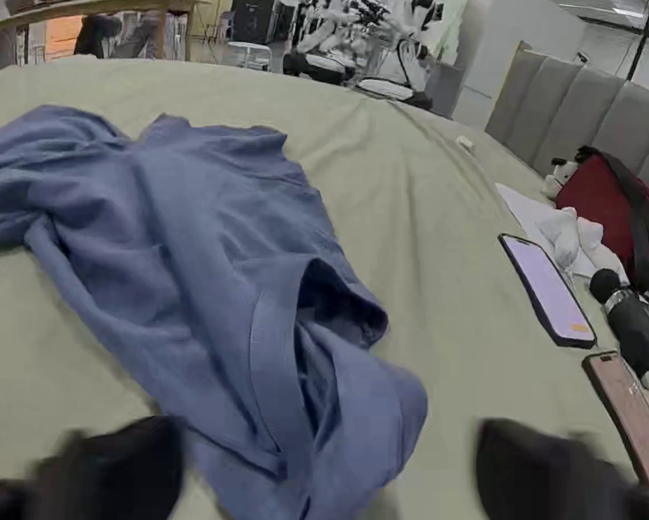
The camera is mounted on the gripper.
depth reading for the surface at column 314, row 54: 3.17m
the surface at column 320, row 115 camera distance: 0.57m
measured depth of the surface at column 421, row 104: 2.57m
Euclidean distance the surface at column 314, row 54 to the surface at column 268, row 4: 4.93m
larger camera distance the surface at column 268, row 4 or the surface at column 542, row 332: The surface at column 268, row 4
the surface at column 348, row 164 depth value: 0.40m
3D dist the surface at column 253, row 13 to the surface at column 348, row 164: 8.29m
